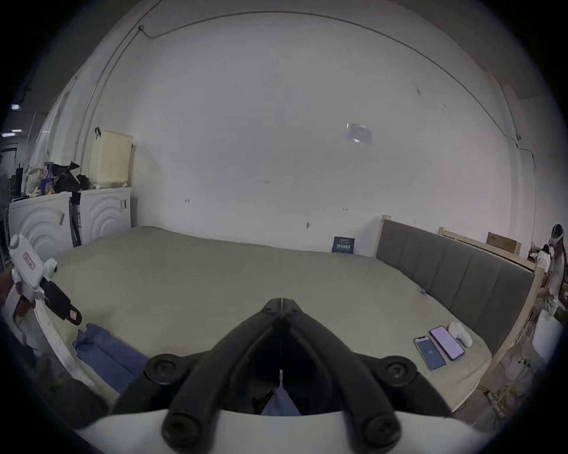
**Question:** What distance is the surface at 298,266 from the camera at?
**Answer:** About 90.6 cm

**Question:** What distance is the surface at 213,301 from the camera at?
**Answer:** About 50.0 cm

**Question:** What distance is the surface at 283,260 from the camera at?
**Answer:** About 96.4 cm

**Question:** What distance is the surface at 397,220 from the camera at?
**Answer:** About 121.3 cm

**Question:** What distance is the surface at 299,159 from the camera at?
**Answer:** About 114.9 cm

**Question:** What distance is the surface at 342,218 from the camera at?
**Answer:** About 122.1 cm

